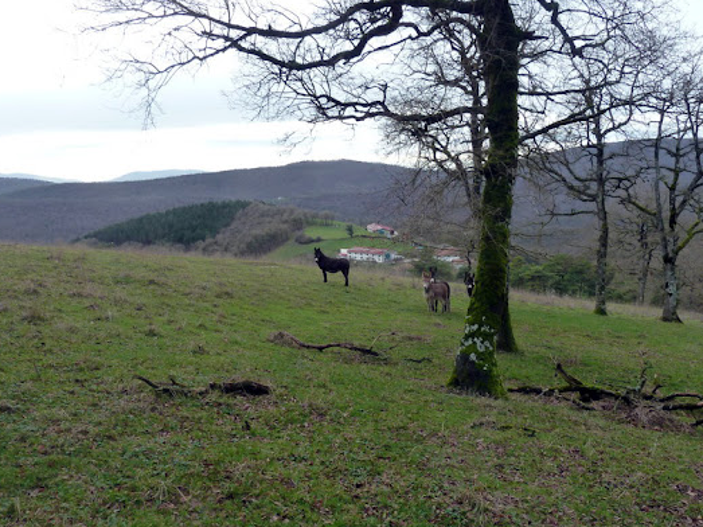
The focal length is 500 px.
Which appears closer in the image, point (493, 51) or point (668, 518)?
point (668, 518)

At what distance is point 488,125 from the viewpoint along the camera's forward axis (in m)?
10.4

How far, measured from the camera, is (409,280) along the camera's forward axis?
2934cm

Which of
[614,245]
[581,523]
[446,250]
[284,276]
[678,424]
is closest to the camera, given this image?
[581,523]

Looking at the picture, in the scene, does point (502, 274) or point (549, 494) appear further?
point (502, 274)

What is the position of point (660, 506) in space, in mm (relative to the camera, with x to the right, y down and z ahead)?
(3509, 2754, 5486)

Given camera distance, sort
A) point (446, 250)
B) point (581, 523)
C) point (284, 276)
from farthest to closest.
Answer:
point (284, 276)
point (446, 250)
point (581, 523)

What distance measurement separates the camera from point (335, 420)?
7210mm

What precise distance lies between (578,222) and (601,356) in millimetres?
58627

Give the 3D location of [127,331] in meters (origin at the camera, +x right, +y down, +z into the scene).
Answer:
(-4.73, 1.44, 10.70)

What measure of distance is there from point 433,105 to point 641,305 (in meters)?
31.4

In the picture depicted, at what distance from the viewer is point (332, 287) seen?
23.0m

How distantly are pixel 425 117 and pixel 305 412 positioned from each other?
6.24 m

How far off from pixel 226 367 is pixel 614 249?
35.4 metres

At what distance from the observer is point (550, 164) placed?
12.1 meters

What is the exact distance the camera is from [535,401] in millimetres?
9906

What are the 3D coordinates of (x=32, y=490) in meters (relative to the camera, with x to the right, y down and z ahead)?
(-2.94, 2.10, 4.66)

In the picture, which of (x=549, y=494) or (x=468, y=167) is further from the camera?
(x=468, y=167)

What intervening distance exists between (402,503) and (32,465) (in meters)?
3.72

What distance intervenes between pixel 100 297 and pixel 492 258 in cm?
997

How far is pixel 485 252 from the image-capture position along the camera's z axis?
10347mm

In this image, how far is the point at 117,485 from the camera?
4.89 metres

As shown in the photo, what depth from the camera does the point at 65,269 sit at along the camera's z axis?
16.4m
